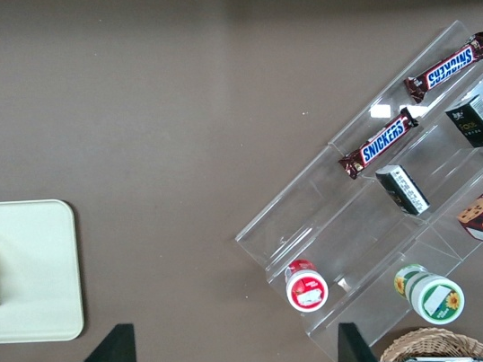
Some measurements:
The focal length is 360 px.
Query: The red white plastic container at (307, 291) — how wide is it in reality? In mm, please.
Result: 49 mm
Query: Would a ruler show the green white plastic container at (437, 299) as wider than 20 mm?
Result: yes
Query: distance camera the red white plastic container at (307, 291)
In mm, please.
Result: 436 mm
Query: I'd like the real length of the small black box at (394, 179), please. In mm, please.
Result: 77 mm
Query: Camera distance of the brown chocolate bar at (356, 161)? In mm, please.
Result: 534 mm
